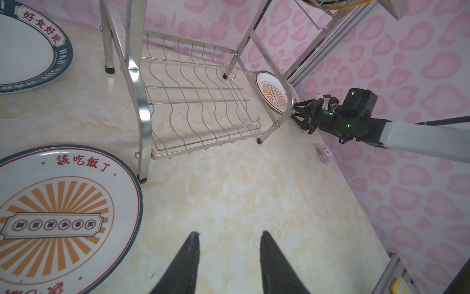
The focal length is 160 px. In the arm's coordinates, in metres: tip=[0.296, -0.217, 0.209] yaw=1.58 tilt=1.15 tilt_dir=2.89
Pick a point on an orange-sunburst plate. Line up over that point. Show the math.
Orange-sunburst plate: at (64, 216)
Where the gripper would land: (159, 260)
Gap right in the image ≈ -0.126 m
Gap up in the image ≈ 0.042 m
Image right, in the arm's axes = (cos(yaw), sin(yaw)) = (cos(1.58), sin(1.58)) = (-0.009, 1.000)
Image up, in the arm's axes = (-sin(yaw), cos(yaw)) = (-1.000, -0.009)
Move = gap right × image right + gap up × image up = -0.126 × (-0.009, 1.000) + 0.042 × (-1.000, -0.009) = (-0.041, -0.126) m
Target = tip + move = (0.296, -0.217) + (-0.041, -0.126) = (0.255, -0.343) m
Distance to move = √((-0.041)² + (-0.126)²) = 0.133 m
Lined up before moving (within 0.02 m)? 0.133 ≥ 0.02, so no
